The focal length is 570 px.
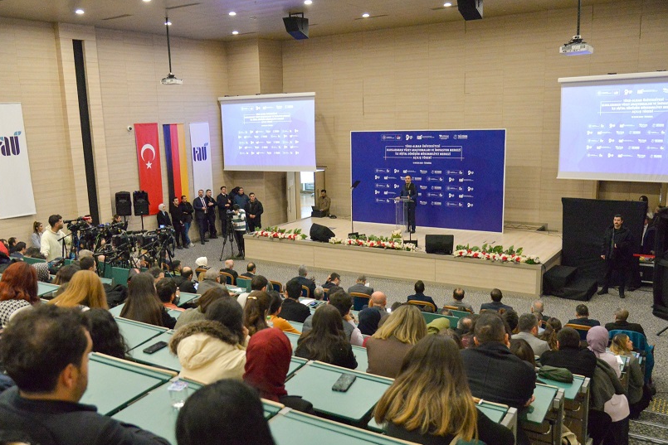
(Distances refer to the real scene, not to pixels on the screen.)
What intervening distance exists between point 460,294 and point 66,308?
5.63m

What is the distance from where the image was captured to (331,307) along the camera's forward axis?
11.6 ft

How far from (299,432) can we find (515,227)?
451 inches

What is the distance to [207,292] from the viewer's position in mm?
4241

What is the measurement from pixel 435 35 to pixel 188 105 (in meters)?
5.94

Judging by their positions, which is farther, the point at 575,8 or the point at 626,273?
the point at 575,8

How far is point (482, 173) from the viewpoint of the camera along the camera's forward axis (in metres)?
12.0

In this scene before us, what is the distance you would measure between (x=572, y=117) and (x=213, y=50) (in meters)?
8.49

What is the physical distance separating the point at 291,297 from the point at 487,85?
27.7 ft

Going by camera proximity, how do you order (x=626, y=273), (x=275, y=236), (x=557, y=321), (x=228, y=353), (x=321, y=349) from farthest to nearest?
(x=275, y=236) → (x=626, y=273) → (x=557, y=321) → (x=321, y=349) → (x=228, y=353)

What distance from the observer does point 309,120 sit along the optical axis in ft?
43.3

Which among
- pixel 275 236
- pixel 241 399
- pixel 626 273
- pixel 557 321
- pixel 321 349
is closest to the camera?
pixel 241 399

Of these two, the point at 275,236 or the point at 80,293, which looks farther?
the point at 275,236

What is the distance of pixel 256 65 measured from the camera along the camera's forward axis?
14.3 meters

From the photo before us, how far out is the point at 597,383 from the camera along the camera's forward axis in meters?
4.32

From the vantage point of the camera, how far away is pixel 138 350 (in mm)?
3232

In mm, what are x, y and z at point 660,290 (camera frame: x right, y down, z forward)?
(1783, 373, 3249)

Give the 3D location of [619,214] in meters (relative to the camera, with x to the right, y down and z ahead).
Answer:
(4.78, -0.14, 9.96)

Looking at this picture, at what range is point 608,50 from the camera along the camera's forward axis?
1135 cm

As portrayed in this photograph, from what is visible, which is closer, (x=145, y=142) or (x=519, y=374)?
(x=519, y=374)

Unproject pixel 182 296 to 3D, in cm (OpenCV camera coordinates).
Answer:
(-155, 76, 579)

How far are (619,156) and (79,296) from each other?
9.88 metres

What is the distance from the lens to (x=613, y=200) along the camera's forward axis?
434 inches
